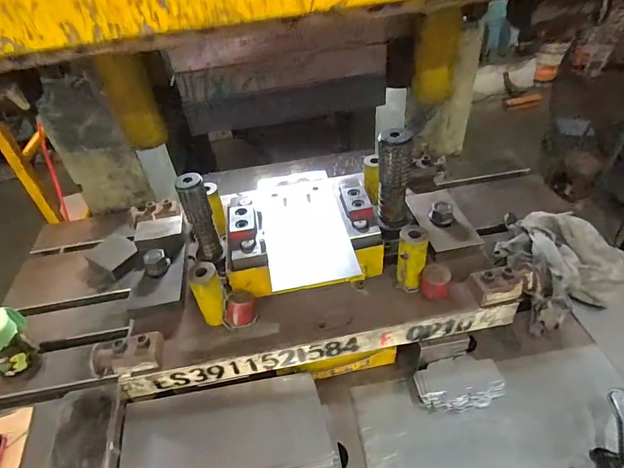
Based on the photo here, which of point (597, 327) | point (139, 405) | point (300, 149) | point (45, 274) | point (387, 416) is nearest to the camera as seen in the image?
point (139, 405)

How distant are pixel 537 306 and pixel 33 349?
0.901 meters

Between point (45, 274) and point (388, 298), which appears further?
point (45, 274)

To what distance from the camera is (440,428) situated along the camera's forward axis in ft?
1.968

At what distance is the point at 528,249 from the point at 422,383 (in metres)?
0.394

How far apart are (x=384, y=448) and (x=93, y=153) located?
0.896m

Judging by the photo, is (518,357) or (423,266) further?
(518,357)

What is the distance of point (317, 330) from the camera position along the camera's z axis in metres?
0.585

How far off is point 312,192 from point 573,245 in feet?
1.718

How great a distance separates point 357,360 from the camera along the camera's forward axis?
2.083 feet

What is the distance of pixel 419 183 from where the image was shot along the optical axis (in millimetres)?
808

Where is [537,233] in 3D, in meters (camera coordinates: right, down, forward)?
(0.443, 0.000, 0.796)

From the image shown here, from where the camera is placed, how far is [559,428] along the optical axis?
0.577 metres

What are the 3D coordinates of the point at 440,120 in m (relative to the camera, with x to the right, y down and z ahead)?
(0.339, -0.300, 1.074)

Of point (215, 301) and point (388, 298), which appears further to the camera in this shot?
point (388, 298)

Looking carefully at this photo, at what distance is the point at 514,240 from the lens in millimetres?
847

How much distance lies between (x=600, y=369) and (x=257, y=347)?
0.539 meters

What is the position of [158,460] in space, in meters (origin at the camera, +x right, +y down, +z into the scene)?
(-0.196, 0.289, 0.518)

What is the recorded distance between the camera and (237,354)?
579 mm

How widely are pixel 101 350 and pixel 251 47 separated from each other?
0.441 meters

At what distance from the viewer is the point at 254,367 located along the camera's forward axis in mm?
581

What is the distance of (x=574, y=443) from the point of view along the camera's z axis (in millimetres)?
563

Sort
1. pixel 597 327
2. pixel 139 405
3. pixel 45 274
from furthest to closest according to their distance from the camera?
pixel 45 274
pixel 597 327
pixel 139 405
